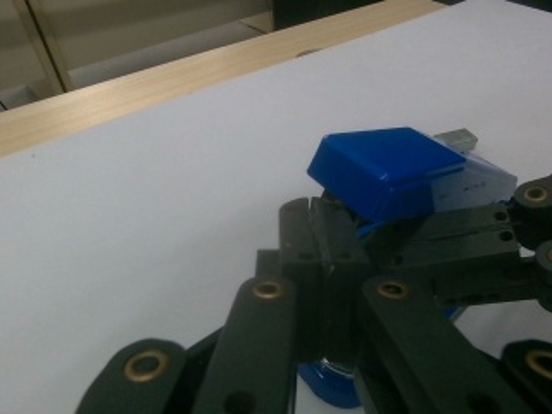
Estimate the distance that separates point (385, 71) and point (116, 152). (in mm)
The distance is about 213mm.
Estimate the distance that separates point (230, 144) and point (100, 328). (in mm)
The distance is about 128mm.
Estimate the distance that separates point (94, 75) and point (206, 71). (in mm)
The distance is about 1130mm.
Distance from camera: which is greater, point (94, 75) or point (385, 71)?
Point (94, 75) is further away.
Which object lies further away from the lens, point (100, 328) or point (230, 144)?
The farther one is point (230, 144).
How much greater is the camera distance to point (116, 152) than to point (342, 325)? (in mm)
Point (116, 152) sits 153mm further back.
